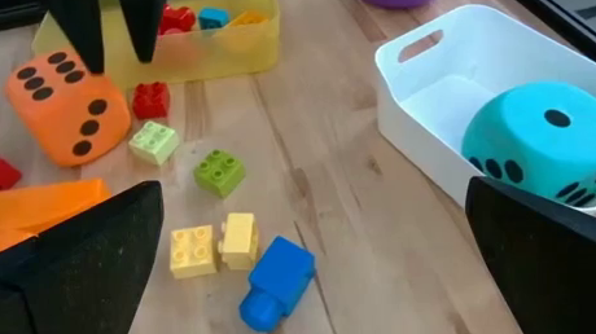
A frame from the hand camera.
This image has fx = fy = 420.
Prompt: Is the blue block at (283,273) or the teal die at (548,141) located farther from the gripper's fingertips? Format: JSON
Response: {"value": "teal die"}

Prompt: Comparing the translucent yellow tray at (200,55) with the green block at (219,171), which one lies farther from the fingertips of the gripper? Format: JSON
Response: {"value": "translucent yellow tray"}

